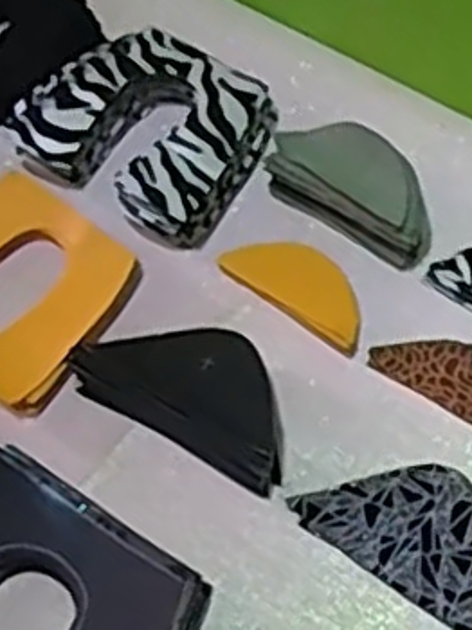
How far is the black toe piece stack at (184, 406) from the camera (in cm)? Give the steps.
Edges: (72, 356), (282, 475)
True size ≈ 14.5 cm
Size in the image = sqrt((282 - 72)^2 + (475 - 356)^2) = 241 px
Focal length ≈ 1090 px
Distance from the camera = focal length * true size / size in the image = 1090 * 14.5 / 241 = 65.6 cm
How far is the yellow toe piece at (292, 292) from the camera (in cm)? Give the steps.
Edges: (221, 254), (357, 348)
True size ≈ 10.5 cm
Size in the image = sqrt((357 - 221)^2 + (348 - 254)^2) = 165 px
Distance from the camera = focal length * true size / size in the image = 1090 * 10.5 / 165 = 69.4 cm
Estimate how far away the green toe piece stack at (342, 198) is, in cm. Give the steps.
Edges: (275, 136), (430, 226)
True size ≈ 11.8 cm
Size in the image = sqrt((430 - 275)^2 + (226 - 136)^2) = 179 px
Distance from the camera = focal length * true size / size in the image = 1090 * 11.8 / 179 = 71.9 cm
